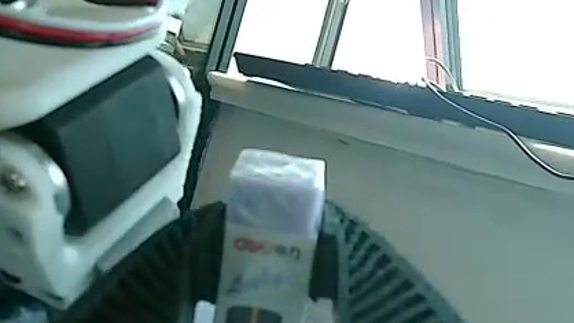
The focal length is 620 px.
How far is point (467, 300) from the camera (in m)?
0.473
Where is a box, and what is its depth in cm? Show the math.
Location: (260, 307)
Edges: (219, 287), (308, 296)
Apparent span = sqrt((308 - 219)^2 + (296 - 287)^2) = 89 px
Physical span: about 1.7 cm
Distance = focal length * physical span / apparent span = 620 * 1.7 / 89 = 11.8 cm
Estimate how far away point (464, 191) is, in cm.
48.7
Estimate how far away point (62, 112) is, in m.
0.110
